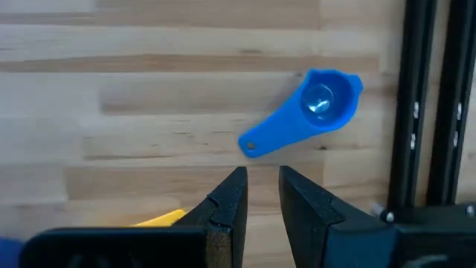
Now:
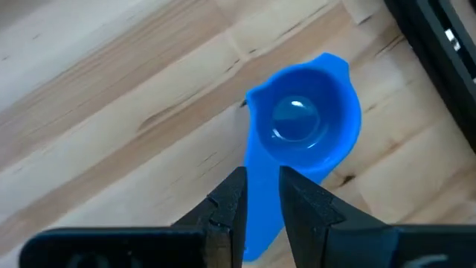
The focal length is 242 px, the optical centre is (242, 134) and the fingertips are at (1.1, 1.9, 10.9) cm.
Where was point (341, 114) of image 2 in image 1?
[343, 109]
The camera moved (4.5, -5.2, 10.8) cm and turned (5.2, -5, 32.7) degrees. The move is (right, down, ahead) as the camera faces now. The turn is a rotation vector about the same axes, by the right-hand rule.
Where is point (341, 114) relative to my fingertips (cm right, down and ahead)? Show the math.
In image 1: (343, 109)
Lens distortion: small
With the camera's turn undone = (343, 109) rotated by (-5.2, 5, -32.7) degrees = (341, 72)
Disparity in y = 72 - 114 = -42 px
Pixels from centre = 72 - 134 = -62 px
Depth = (focal length * move down - pixels from centre * move ahead) / disparity = (242 * (-5.2) - (-62) * 10.8) / (-42) = (-1258.4 - (-669.6)) / (-42) = -588.8 / (-42) = 14.0 cm
Right of the camera = (x - centre x) * depth / focal length = (341 - 242) * 14.0 / 242 = 5.7 cm
Down from the camera = (y - centre y) * depth / focal length = (114 - 134) * 14.0 / 242 = -1.2 cm
Offset = (right, down, depth) - fingertips = (5.7, -1.2, 14.0) - (1.1, 1.9, 10.9) = (4.6, -3.1, 3.1) cm
If I closed now, would that point be between the fingertips? no
